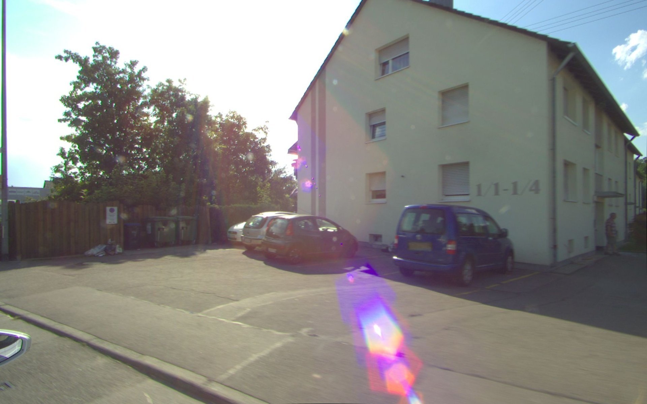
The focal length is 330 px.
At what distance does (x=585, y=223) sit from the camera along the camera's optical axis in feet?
42.2

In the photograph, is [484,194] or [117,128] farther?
[117,128]

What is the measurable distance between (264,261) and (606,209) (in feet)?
53.2

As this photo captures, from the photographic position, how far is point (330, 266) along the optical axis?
10.3m

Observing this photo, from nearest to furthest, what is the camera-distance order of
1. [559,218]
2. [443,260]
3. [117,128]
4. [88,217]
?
[443,260] < [559,218] < [88,217] < [117,128]

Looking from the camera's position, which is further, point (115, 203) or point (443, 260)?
point (115, 203)

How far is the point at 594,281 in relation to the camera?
905 cm

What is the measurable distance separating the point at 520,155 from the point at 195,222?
1357 centimetres

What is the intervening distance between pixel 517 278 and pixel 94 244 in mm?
13766

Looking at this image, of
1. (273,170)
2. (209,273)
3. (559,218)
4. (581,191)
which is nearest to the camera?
(209,273)

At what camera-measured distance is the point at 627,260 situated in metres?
13.3

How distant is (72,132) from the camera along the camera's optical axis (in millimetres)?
23806

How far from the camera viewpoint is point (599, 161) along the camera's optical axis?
15.9 m

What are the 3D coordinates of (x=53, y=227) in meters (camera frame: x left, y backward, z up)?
(8.91, -10.89, -0.62)

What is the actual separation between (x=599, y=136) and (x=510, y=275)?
35.2 feet

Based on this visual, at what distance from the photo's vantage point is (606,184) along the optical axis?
15.9 m

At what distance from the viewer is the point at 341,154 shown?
16.3 m

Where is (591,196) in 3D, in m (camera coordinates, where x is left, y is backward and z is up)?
(-11.09, -13.68, 0.47)

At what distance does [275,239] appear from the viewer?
1054 cm

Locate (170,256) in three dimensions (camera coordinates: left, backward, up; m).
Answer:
(5.46, -11.76, -1.63)

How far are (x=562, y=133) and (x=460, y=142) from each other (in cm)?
309

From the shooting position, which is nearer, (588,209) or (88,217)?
(88,217)

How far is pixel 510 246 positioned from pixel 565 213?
3.14m
